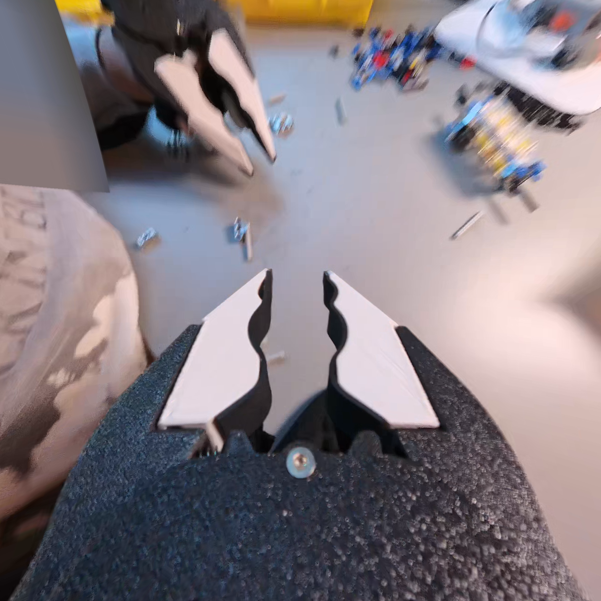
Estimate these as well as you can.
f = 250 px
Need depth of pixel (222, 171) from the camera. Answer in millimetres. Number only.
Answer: 294
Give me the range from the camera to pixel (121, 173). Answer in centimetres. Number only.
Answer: 30.6
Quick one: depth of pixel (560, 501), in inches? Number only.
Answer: 6.8
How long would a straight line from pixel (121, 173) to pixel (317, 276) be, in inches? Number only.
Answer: 10.8
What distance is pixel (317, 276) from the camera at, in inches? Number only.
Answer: 9.5
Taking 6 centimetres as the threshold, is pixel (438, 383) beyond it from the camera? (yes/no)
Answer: Yes
